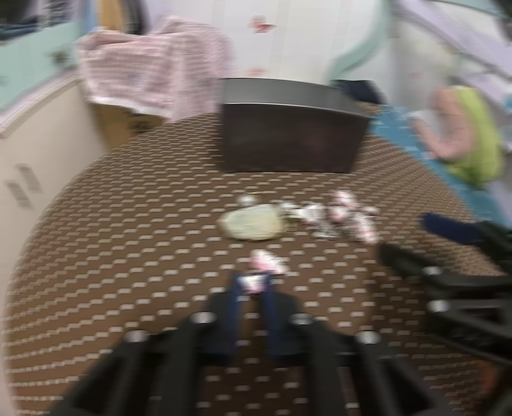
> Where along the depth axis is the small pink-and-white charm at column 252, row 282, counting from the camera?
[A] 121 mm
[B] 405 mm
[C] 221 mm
A
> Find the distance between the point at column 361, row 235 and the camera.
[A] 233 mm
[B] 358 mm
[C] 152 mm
C
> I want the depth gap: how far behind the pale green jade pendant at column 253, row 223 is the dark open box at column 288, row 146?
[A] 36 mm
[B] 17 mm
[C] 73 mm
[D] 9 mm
A
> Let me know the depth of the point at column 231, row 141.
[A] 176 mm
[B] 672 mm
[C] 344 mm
A
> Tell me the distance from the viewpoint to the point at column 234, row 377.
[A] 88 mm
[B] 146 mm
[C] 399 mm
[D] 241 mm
A
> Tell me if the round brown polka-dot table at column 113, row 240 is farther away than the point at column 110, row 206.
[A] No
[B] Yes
A
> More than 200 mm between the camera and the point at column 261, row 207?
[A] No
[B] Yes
A
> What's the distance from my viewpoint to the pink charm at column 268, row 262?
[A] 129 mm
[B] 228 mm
A
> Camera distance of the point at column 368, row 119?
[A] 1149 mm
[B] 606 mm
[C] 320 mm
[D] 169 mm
D
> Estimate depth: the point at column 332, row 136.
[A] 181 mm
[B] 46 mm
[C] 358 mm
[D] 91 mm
A
